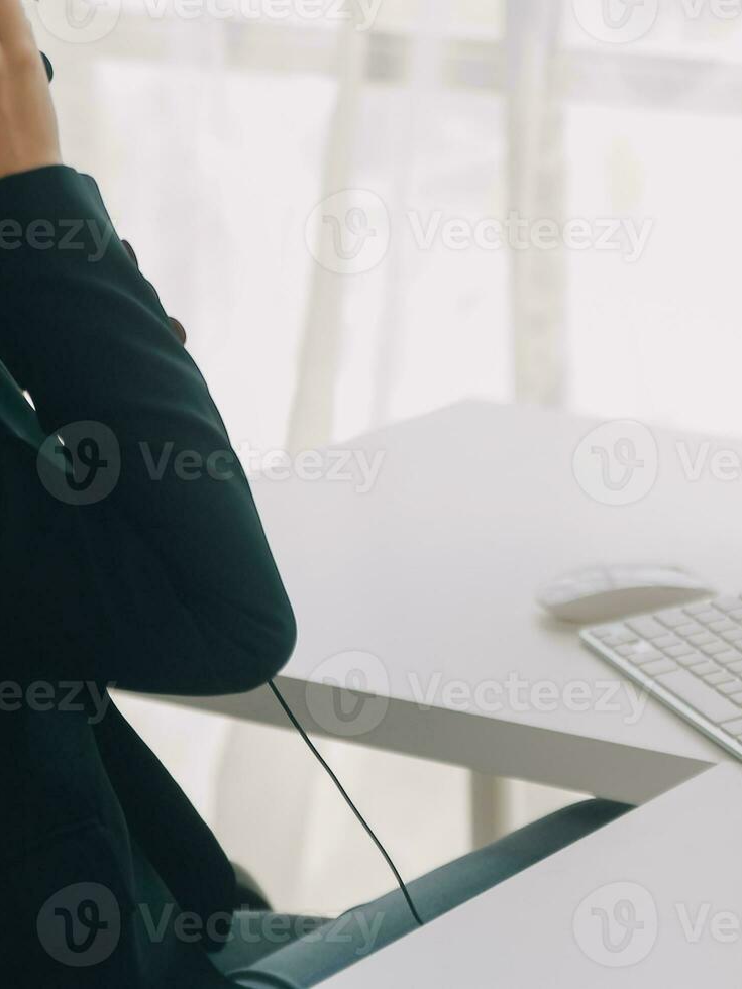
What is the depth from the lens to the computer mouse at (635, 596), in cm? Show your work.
Edge pixels: (541, 607), (693, 574)
Real size across the view ≈ 7.9 cm
Apparent size = √((693 - 541)² + (607 - 574)²) = 156 px
Focal length ≈ 4260 px
Depth = focal length × real size / apparent size = 4260 × 7.9 / 156 = 215.7 cm
